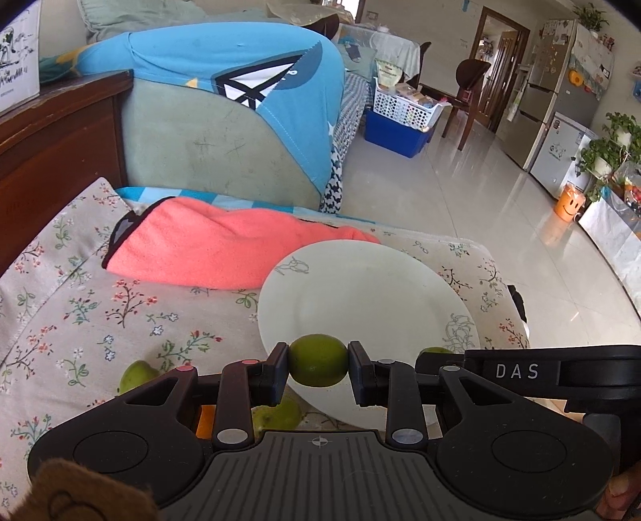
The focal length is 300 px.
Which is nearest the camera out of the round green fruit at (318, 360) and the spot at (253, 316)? That's the round green fruit at (318, 360).
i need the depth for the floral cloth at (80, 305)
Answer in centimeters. 21.7 cm or so.
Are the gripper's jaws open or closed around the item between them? Closed on a fruit
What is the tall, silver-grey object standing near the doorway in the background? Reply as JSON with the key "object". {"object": "refrigerator"}
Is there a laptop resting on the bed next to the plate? No, there is no laptop on the bed.
